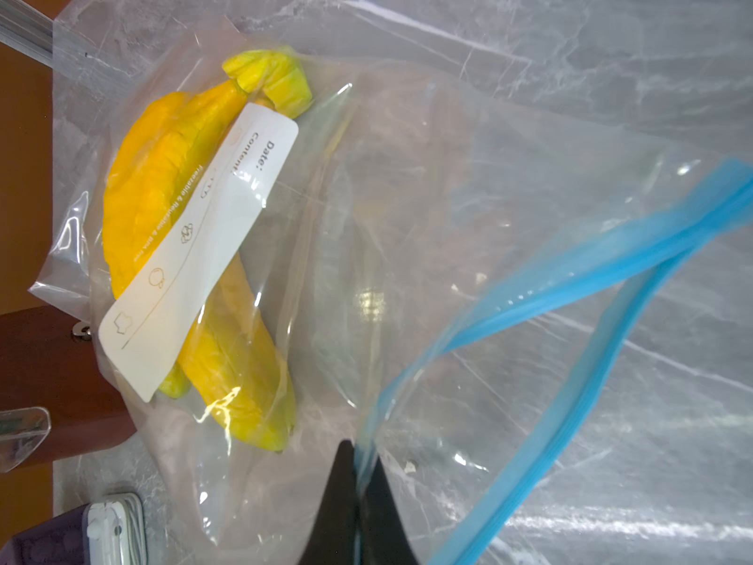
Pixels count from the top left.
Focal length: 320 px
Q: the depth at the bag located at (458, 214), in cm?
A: Approx. 16.8 centimeters.
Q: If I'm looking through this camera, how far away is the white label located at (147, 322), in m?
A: Approx. 0.165 meters.
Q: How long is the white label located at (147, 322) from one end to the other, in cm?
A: Approx. 15.0 centimeters.
